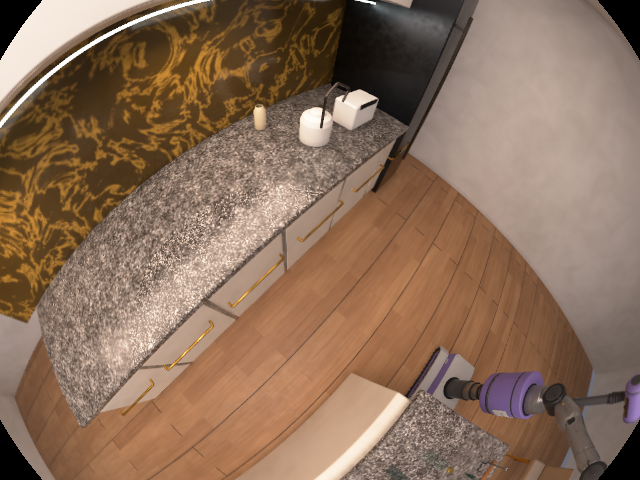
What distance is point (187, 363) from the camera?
1.300 meters

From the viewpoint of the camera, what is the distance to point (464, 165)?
7.589 feet

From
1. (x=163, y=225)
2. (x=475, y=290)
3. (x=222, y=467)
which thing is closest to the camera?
(x=163, y=225)

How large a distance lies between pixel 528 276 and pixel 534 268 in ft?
0.807

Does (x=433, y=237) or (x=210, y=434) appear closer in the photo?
(x=210, y=434)

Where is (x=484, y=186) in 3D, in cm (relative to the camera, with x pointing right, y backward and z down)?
(214.1, -226.7, -69.6)

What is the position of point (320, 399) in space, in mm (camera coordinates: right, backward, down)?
(4, -1414, 1242)

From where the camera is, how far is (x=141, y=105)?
0.699 m

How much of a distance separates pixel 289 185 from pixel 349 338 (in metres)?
1.280

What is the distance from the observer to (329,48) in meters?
1.353

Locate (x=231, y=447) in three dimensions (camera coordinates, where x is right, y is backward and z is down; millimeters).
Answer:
(-708, -1109, 1660)

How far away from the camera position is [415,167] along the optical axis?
269.6 centimetres

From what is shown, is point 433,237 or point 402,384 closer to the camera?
point 402,384

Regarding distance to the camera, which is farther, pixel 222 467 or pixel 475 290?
pixel 475 290

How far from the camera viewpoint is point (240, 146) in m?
1.203

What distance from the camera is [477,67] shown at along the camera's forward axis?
1371mm

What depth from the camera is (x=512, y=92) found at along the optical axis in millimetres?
1273

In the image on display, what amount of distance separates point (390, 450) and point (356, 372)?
0.946m

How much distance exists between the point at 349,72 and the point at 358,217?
139.8 cm

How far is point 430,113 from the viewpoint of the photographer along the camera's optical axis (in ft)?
7.147

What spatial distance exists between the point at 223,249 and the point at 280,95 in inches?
50.14

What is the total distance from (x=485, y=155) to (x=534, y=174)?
67.7 cm

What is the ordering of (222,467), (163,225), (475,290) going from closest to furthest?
(163,225) < (222,467) < (475,290)
